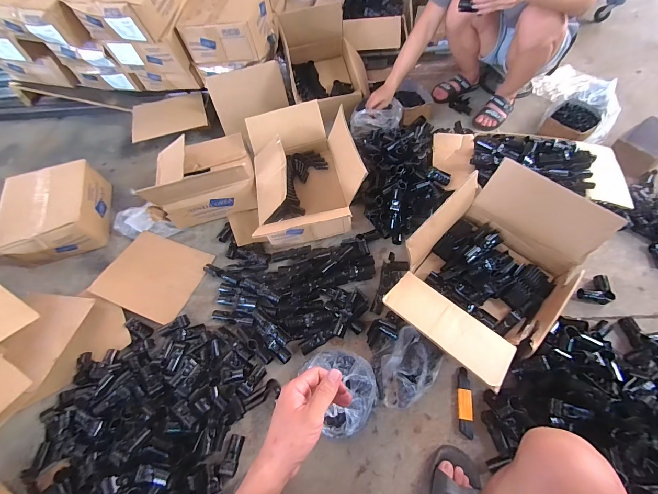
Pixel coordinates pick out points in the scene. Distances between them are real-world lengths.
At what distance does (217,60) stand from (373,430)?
4.518ft

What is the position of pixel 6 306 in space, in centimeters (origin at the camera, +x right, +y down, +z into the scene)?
(-88.6, 16.4, 82.2)

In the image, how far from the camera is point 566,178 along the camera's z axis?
888mm

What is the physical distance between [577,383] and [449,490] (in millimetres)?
350

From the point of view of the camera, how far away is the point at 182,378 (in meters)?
0.77

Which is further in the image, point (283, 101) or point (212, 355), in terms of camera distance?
point (283, 101)

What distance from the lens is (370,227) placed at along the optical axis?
3.316ft

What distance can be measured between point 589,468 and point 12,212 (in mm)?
1497

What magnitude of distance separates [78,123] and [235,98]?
89.8 centimetres

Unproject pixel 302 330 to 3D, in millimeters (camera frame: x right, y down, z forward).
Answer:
(-73, 232, 832)

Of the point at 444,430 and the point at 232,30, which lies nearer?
the point at 444,430

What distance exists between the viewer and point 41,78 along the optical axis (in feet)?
4.32

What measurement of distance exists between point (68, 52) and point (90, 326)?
1.11 m

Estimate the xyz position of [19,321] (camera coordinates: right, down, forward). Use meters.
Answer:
(-0.853, 0.204, 0.825)

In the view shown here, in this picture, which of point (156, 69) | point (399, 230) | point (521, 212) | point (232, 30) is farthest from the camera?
point (156, 69)

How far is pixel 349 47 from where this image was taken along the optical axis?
1.36 metres

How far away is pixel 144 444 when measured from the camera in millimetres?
699

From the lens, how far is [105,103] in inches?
55.56

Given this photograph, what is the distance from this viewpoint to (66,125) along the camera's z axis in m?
1.47

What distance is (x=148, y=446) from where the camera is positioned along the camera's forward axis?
27.60 inches

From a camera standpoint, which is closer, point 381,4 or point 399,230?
point 399,230

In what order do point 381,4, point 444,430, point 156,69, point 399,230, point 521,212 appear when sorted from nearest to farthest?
point 444,430 → point 521,212 → point 399,230 → point 156,69 → point 381,4

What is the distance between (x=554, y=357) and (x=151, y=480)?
95.7cm
